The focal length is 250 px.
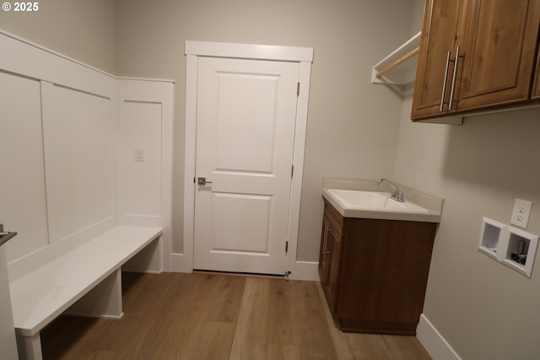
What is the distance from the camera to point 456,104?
1.11 meters

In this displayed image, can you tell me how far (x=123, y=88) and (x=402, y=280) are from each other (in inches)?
108

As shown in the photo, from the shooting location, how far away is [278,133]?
228 cm

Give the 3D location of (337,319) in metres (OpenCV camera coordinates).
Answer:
(0.50, 1.03, 1.84)

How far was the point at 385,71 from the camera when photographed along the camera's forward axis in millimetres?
2012

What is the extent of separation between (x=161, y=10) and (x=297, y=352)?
9.39 feet

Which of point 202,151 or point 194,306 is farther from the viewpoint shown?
point 202,151

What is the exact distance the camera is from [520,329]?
107 centimetres

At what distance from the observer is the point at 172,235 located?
244 centimetres

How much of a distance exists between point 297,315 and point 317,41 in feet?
7.50

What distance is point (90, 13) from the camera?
189 centimetres

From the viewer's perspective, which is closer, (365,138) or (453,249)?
(453,249)

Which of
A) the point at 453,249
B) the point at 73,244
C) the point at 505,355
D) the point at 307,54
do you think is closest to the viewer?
the point at 505,355

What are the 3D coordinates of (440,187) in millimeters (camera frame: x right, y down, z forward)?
(1131, 51, 1653)

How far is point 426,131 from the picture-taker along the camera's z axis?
1.83 m

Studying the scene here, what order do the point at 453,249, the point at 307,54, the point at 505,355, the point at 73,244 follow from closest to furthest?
the point at 505,355 < the point at 453,249 < the point at 73,244 < the point at 307,54

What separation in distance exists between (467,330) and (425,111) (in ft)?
3.95

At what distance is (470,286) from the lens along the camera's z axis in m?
1.35

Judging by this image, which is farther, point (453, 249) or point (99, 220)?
point (99, 220)

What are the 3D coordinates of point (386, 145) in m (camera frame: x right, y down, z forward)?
(1.07, -0.32, 2.28)

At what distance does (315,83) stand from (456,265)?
5.62ft

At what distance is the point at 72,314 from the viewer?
1.78 m

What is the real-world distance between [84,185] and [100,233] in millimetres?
474
